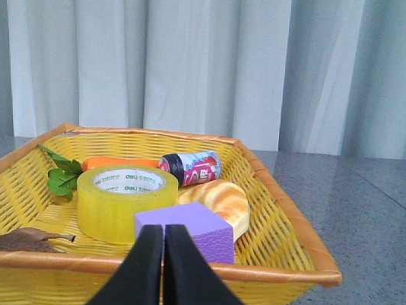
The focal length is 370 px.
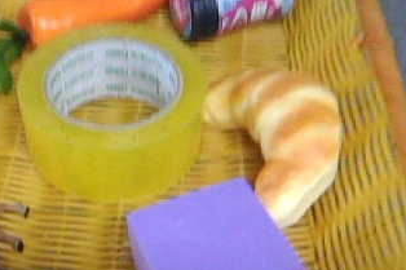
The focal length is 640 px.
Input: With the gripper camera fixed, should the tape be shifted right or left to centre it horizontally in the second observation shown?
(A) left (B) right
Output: (B) right
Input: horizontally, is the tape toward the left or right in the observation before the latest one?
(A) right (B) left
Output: (B) left
